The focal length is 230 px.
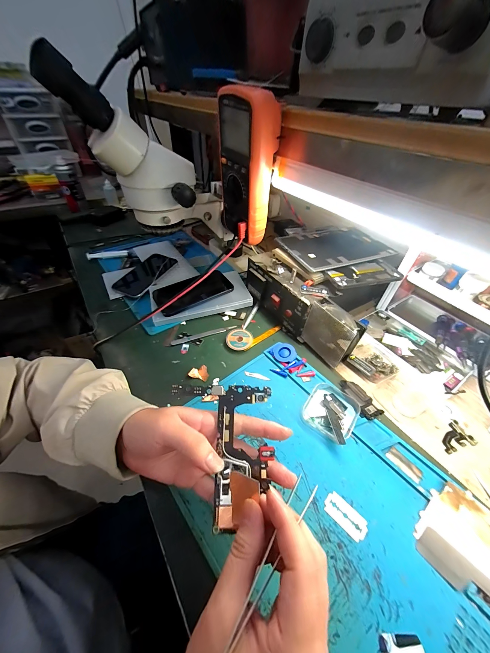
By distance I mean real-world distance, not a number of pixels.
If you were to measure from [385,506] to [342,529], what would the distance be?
55 mm

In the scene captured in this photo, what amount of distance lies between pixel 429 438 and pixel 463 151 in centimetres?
32.2

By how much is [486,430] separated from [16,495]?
0.602 metres

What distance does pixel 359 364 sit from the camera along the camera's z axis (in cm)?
37.1

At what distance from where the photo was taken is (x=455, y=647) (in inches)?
7.39

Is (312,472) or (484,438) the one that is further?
(484,438)

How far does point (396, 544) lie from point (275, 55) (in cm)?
88.5

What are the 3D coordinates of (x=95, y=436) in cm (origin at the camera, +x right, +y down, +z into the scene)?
(-15.2, 11.1, 23.7)

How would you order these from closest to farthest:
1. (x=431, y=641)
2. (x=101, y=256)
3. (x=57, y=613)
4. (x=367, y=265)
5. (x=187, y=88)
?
(x=431, y=641)
(x=57, y=613)
(x=367, y=265)
(x=187, y=88)
(x=101, y=256)

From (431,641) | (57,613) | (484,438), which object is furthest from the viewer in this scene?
(484,438)

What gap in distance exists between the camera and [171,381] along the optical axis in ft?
1.162

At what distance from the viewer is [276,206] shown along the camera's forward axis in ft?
2.428

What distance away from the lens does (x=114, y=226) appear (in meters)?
0.706

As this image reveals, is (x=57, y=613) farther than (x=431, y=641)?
Yes

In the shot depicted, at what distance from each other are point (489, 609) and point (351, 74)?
0.495 metres

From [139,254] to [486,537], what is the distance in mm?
718

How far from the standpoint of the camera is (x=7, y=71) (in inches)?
28.20

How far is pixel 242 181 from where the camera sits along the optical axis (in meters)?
0.324

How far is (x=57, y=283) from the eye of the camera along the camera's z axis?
876mm

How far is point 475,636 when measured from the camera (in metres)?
0.192

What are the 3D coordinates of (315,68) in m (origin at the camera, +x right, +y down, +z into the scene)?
(0.074, -0.270, 0.245)

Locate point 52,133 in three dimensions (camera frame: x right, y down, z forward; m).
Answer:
(-0.687, -0.687, 0.833)

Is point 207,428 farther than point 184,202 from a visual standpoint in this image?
No
